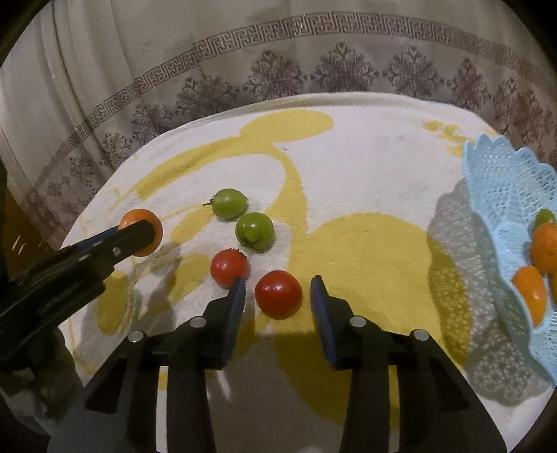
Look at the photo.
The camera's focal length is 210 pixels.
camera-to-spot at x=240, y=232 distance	15.6 cm
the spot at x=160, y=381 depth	10.9 cm
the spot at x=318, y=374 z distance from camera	10.0 cm
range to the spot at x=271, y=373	10.6 cm
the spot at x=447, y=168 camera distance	16.0 cm
